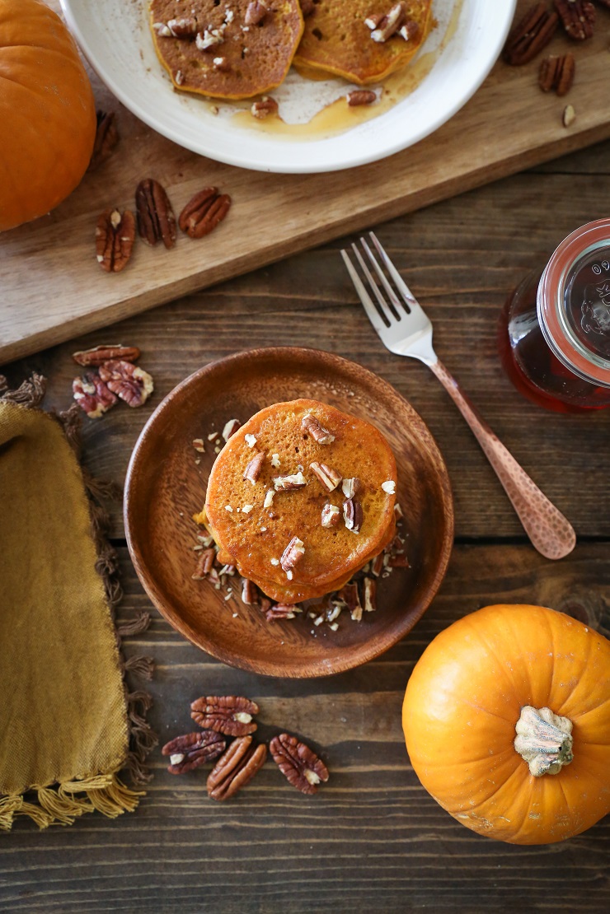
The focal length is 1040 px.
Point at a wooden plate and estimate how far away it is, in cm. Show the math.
Location: (185, 496)
Opposite edges: (163, 402), (404, 632)
Size in the image = √((404 - 163)² + (632 - 402)²) = 333 px
Actual size ≈ 17.1 cm
Distance from the camera = focal length × actual size / size in the image = 1040 × 17.1 / 333 = 53.4 cm
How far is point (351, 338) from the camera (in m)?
0.567
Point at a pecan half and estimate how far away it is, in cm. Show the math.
Location: (155, 214)
Opposite edges: (145, 179), (167, 249)
Size in the image = √((167 - 145)² + (249 - 179)²) = 73 px
Actual size ≈ 3.9 cm
Distance from the camera = focal length × actual size / size in the image = 1040 × 3.9 / 73 = 55.6 cm
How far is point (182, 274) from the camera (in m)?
0.549
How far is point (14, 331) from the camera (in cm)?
54.2
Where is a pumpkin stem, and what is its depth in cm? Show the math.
Location: (543, 740)
Opposite edges: (531, 705), (555, 773)
Size in the image = √((555 - 531)² + (773 - 705)²) = 72 px
Actual size ≈ 3.4 cm
Distance from the camera = focal length × actual size / size in the image = 1040 × 3.4 / 72 = 49.1 cm
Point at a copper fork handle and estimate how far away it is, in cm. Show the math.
Location: (515, 480)
Opposite edges: (434, 363), (566, 555)
Size in the image = √((566 - 434)² + (555 - 363)²) = 233 px
Actual size ≈ 12.4 cm
Distance from the camera = focal length × actual size / size in the image = 1040 × 12.4 / 233 = 55.3 cm
